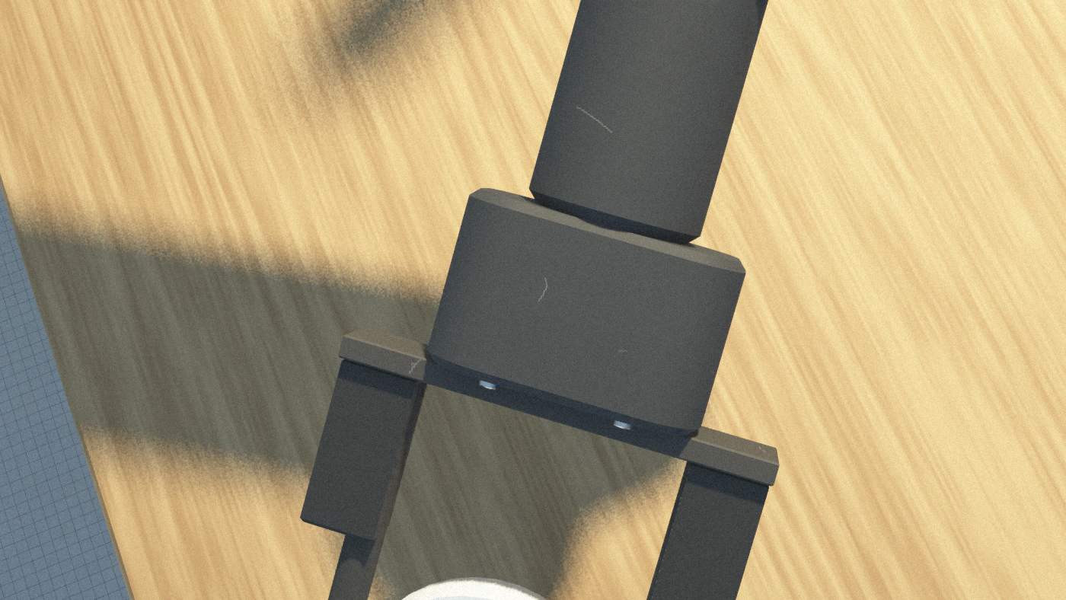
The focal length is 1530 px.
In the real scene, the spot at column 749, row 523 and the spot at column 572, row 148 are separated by 10.1 centimeters, point to point.
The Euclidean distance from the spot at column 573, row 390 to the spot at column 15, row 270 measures 127.2 centimeters.
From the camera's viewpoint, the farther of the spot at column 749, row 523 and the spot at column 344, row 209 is the spot at column 344, row 209.
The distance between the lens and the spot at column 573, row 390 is 36.5 centimeters.
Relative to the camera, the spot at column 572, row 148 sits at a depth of 36.4 centimeters.
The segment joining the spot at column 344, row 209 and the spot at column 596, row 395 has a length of 20.2 centimeters.
